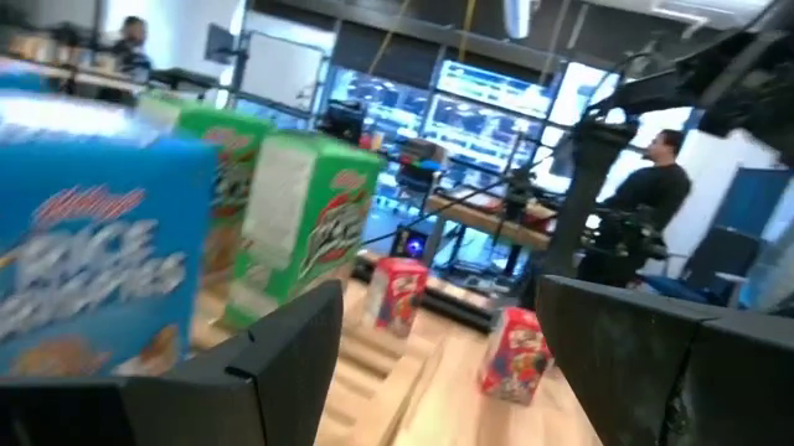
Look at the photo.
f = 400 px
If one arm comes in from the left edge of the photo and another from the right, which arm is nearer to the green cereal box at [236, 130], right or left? Left
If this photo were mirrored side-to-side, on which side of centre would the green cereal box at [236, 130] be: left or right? Right
